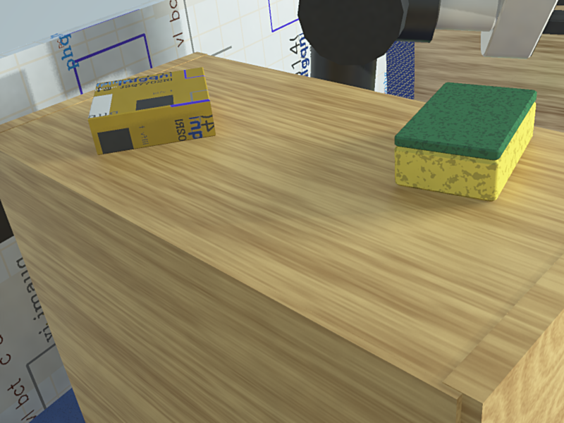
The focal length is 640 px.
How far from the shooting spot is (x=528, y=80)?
125.8 centimetres

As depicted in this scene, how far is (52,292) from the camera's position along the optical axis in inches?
20.67

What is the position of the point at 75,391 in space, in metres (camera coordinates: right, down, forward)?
(-0.201, 0.175, 0.621)

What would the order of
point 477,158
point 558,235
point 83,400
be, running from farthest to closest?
point 83,400, point 477,158, point 558,235

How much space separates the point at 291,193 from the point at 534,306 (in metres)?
0.15

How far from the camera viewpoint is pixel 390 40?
0.59m

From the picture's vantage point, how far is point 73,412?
2.475 feet

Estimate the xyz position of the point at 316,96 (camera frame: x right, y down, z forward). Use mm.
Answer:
(27, -88, 487)

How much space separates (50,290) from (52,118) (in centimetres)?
14.1

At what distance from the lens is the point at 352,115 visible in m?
0.45

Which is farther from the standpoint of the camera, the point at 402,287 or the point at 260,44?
the point at 260,44

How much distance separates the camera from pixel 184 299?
349 mm

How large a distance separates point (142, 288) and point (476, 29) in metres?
0.42

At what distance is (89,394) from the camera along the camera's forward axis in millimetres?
585

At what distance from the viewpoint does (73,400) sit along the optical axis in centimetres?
77.2

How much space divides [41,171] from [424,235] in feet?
0.84

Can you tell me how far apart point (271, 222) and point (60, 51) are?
0.48 meters

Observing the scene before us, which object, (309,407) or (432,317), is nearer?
(432,317)

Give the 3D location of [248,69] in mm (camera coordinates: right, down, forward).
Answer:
(-29, -124, 558)

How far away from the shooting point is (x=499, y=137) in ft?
1.07

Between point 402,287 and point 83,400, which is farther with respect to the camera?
point 83,400

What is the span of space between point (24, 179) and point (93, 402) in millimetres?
243

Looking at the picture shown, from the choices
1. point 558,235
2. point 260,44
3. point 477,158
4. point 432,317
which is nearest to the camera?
point 432,317
